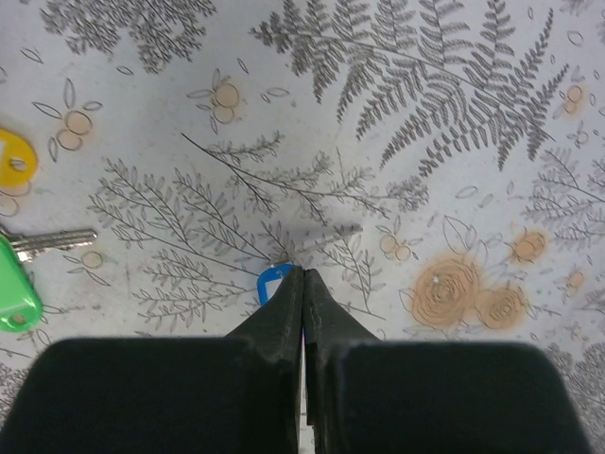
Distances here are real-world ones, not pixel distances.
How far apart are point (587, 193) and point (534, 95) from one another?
0.069 meters

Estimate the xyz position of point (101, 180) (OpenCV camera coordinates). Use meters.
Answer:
(-0.086, -0.022, 0.155)

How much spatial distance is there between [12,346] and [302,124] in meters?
0.165

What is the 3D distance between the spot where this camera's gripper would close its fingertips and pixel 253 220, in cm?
4.1

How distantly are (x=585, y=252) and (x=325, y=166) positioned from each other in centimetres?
17.1

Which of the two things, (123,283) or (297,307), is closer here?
(297,307)

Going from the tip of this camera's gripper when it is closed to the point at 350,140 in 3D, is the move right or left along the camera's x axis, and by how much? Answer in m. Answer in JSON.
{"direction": "right", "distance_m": 0.021}

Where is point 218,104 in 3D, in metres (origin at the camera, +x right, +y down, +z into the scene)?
(-0.037, -0.054, 0.157)

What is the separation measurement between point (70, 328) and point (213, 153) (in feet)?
0.342

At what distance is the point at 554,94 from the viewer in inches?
7.42

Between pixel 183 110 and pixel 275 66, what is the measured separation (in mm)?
43

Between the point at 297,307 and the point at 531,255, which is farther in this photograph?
the point at 531,255

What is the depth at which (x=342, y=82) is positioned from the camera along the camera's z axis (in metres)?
0.165

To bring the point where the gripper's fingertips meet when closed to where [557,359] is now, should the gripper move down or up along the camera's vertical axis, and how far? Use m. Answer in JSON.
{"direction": "down", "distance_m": 0.065}

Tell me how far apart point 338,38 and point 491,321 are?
17.7 cm

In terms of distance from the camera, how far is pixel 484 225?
0.657 feet

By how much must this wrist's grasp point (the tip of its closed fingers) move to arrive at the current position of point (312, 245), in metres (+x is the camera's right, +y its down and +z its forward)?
(0.004, -0.012, 0.033)

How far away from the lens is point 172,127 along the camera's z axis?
156 millimetres

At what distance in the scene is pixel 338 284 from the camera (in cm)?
19.1

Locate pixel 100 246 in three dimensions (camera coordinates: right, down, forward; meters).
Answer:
(-0.091, 0.007, 0.162)

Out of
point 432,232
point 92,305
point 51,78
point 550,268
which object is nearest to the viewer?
point 51,78

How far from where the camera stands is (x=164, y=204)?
0.163 meters

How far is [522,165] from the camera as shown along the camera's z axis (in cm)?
19.5

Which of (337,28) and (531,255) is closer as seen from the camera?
(337,28)

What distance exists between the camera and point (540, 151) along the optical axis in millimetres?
196

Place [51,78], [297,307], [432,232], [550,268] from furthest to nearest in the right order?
[550,268], [432,232], [51,78], [297,307]

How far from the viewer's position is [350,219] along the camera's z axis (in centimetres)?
18.3
